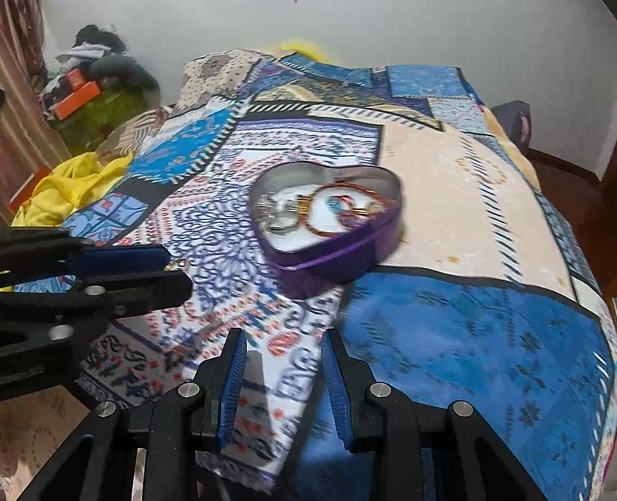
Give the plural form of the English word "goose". The plural of "goose" is "geese".
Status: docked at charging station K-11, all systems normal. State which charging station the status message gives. The charging station is K-11.
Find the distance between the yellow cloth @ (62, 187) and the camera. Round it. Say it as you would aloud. Forty-five centimetres
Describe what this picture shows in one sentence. A black robotic gripper reaches over a patchwork-patterned cloth on which a purple heart-shaped container holds jewelry-like rings and trinkets, with a yellow cloth and a pile of clutter behind.
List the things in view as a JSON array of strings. ["purple heart-shaped container", "ring-shaped trinkets", "patchwork-patterned cloth", "yellow cloth", "black gripper", "pile of clutter", "curtain", "wall"]
